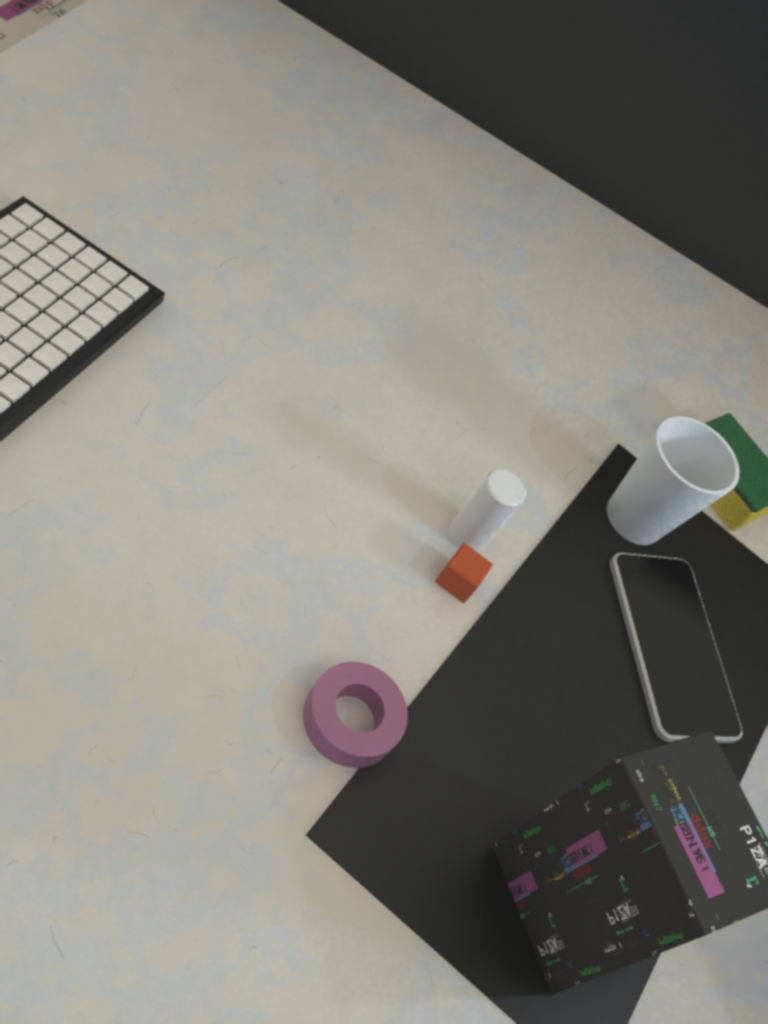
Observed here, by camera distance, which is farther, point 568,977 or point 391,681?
point 391,681

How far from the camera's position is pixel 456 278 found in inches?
36.84

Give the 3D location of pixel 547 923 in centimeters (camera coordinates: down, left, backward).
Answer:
(23.6, -9.4, -60.3)

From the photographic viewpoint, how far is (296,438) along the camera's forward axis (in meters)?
0.77

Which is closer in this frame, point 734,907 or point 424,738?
point 734,907

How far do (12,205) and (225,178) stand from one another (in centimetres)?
19.4

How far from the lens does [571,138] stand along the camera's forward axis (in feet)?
3.45

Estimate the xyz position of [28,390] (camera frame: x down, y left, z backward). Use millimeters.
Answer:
(-80, 234, -693)

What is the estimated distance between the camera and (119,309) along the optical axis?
0.75 metres

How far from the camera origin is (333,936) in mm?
584

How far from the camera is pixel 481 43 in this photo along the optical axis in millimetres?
1023

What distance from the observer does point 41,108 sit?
86.5cm

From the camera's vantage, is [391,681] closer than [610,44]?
Yes

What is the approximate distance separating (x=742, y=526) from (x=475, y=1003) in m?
0.47

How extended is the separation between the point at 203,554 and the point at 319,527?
0.09m

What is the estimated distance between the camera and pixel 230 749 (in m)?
0.62
